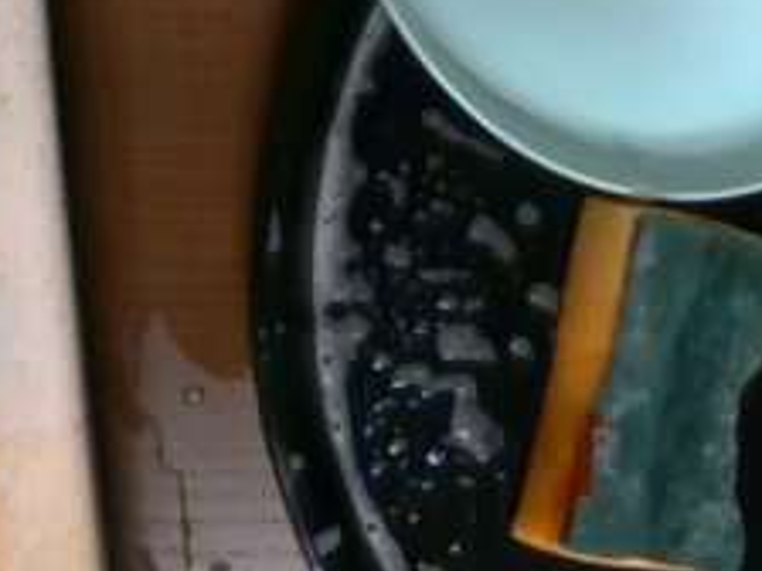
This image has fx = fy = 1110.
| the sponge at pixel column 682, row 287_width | 4.8 centimeters |
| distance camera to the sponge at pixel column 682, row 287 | 27.6 centimeters |
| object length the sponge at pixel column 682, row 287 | 8.8 centimeters |
